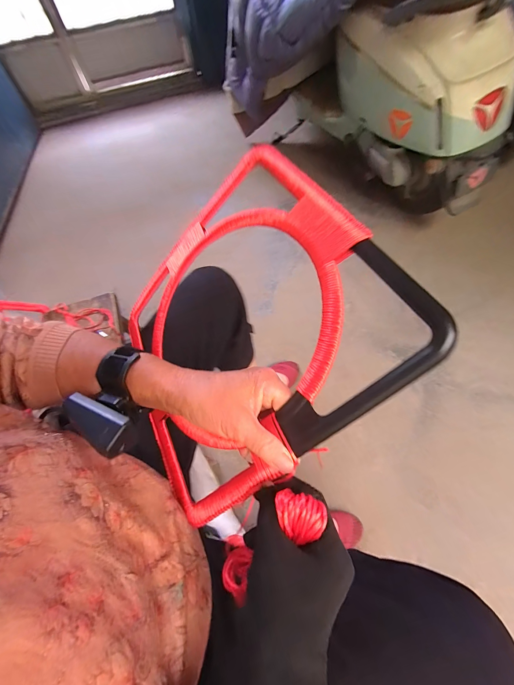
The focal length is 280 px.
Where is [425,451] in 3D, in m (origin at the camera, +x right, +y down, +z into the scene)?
(0.471, 0.306, 0.783)

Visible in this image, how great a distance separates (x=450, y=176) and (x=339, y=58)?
2.088ft

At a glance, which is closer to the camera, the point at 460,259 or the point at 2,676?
the point at 2,676

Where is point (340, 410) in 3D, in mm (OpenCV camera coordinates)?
(69, 56, 230)

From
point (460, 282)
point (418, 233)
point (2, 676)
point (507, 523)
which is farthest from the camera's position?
point (418, 233)

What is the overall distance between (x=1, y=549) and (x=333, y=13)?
1305mm

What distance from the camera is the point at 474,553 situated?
67.8cm

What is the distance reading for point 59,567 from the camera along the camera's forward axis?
19.0 cm

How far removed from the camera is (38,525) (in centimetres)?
19.6

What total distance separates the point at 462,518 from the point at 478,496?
8.2cm

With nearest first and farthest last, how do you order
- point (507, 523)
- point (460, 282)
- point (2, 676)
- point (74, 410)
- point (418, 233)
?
point (2, 676), point (74, 410), point (507, 523), point (460, 282), point (418, 233)

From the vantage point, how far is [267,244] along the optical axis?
1.240 metres

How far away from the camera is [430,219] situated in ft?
3.824

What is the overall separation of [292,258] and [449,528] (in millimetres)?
1024

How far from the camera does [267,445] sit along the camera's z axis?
23.6cm

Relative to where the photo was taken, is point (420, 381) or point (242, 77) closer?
point (420, 381)

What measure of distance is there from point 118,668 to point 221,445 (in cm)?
16.1

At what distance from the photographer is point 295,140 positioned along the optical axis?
1.674 meters

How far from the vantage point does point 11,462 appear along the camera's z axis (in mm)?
214

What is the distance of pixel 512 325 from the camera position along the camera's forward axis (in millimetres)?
935

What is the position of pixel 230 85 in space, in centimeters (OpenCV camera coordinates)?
(-13.5, -128.8, 139.9)

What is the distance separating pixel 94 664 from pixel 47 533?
0.082 metres
